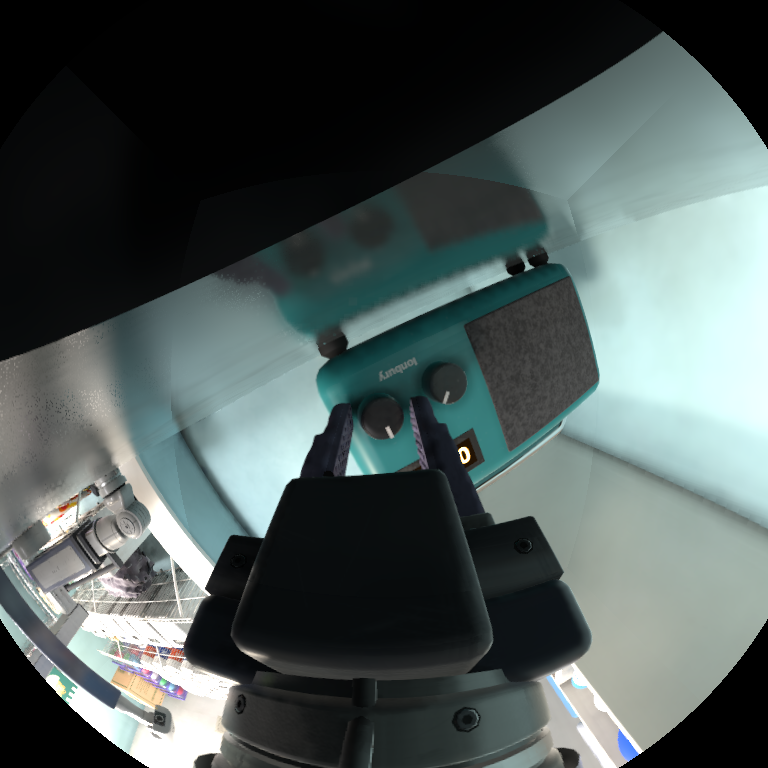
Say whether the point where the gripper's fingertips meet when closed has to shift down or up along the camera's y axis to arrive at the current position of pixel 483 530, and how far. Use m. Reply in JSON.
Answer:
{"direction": "down", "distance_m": 0.018}

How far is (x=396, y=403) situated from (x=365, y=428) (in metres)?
0.024

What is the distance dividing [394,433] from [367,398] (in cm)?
2.7

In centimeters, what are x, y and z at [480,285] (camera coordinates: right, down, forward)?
(25.2, -25.7, 64.6)

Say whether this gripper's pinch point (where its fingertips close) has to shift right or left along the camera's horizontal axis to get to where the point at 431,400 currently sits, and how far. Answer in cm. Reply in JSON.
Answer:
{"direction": "right", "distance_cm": 3.4}

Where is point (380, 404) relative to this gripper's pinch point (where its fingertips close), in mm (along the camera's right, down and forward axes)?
(0, -5, -9)

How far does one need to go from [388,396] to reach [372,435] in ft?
0.084

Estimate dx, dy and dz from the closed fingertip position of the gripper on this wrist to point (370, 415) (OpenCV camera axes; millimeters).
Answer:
(-6, 1, -10)

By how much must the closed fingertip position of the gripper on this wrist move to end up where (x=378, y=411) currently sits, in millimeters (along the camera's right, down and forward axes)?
(-2, -1, -9)

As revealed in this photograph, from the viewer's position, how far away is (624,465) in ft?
1.183

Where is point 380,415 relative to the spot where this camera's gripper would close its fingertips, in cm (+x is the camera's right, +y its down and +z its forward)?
(0.0, 0.1, -0.8)

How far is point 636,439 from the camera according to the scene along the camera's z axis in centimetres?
32.8

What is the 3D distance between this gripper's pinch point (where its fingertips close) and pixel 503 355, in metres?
0.100

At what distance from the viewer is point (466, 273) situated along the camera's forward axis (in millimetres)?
117

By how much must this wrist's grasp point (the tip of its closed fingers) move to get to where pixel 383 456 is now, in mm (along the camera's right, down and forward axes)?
(1, 32, 12)

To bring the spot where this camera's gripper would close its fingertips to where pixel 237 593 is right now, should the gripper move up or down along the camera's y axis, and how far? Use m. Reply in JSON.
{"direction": "down", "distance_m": 0.029}

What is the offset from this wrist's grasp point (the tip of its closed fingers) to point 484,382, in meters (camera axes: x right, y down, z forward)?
(0.075, -0.018, 0.020)

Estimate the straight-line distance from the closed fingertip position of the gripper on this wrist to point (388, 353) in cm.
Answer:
3.8

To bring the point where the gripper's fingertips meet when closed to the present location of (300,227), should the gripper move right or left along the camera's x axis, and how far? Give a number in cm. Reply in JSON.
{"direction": "left", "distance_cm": 2.5}

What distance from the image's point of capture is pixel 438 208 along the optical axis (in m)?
0.022
